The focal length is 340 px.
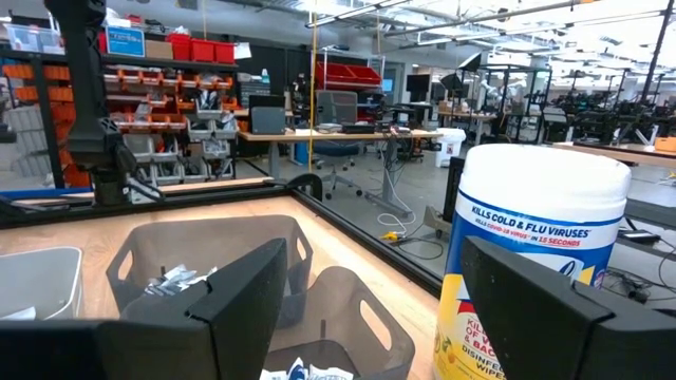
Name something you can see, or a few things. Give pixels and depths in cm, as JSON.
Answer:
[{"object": "white tub", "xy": [543, 198], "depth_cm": 20.7}]

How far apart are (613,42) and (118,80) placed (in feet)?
19.150

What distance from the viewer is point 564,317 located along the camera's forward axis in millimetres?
63

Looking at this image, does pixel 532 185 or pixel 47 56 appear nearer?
pixel 532 185

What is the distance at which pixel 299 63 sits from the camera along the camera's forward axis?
436.2 cm

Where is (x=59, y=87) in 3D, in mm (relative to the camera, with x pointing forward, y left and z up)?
(2059, 1710, 639)

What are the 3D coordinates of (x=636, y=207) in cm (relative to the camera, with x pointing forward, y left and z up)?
(148.2, -130.6, -7.0)

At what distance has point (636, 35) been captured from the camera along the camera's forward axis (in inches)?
177.14

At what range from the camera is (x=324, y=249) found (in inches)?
21.43

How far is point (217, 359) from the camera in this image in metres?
0.061

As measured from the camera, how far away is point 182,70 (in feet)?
6.873

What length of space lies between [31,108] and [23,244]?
2235 mm

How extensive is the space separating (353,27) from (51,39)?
3841 millimetres

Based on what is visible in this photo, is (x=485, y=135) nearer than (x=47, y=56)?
No

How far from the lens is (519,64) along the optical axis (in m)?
4.906

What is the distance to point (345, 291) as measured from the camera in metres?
0.365

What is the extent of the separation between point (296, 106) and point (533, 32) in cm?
377.5

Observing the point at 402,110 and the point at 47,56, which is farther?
the point at 402,110
